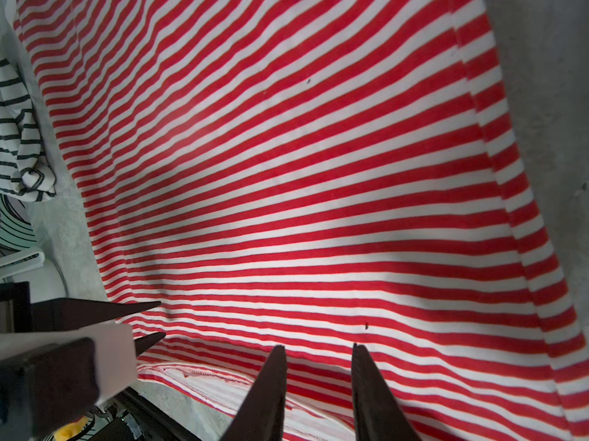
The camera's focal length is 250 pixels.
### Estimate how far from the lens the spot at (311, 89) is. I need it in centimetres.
Looks like 11.1 cm.

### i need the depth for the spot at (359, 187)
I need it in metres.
0.110 m.

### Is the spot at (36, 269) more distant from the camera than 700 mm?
Nope.

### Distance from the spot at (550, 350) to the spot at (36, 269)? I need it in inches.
That's roughly 24.5 in.

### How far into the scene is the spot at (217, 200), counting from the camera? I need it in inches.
Approximately 6.6 in.

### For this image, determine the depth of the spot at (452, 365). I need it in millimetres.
The spot at (452, 365) sits about 104 mm away.

